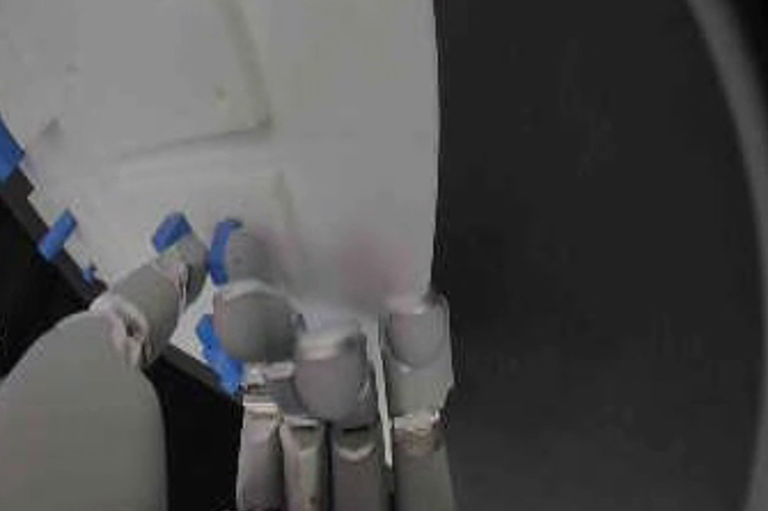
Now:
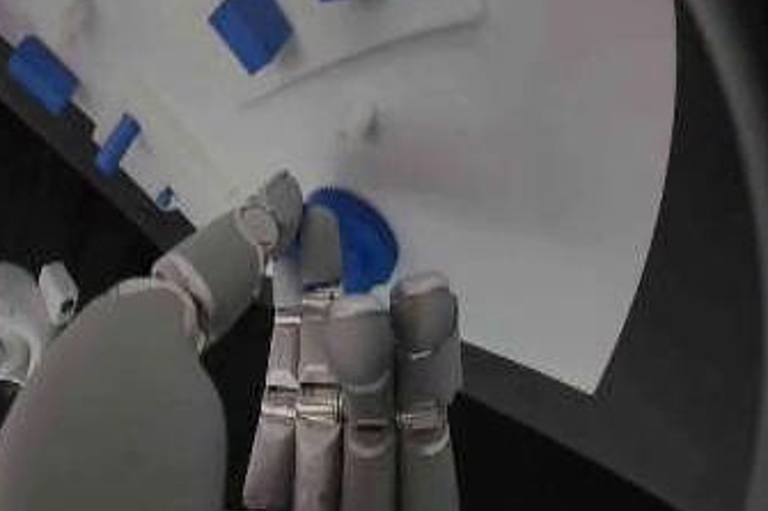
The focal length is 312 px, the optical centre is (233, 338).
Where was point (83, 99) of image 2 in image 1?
[28, 167]
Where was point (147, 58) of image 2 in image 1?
[95, 187]
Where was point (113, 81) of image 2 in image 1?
[60, 176]
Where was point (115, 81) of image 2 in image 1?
[62, 178]
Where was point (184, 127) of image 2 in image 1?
[114, 237]
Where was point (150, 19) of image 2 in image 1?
[104, 171]
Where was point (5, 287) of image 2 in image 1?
out of view
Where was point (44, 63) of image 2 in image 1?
out of view
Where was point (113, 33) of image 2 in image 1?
[70, 155]
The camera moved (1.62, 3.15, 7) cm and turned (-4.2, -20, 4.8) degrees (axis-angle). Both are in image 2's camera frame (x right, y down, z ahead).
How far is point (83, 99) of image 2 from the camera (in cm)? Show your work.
In image 1: (28, 167)
Lens distortion: too large to triangulate
Depth by eye ≈ 24.3 cm
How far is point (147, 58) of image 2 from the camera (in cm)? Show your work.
In image 1: (95, 187)
Lens distortion: too large to triangulate
Depth by eye ≈ 14.6 cm
